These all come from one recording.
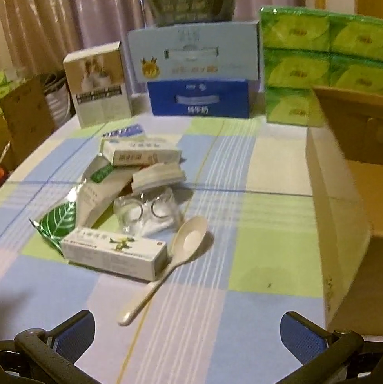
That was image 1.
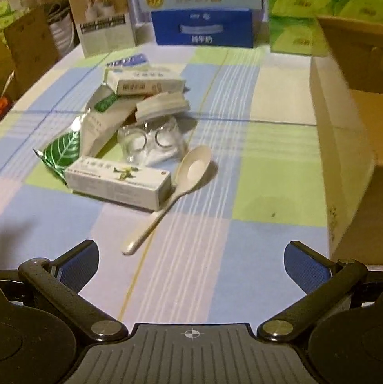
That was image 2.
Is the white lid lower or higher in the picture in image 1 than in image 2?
Lower.
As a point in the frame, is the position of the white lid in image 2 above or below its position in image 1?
Above.
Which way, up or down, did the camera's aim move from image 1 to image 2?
Down.
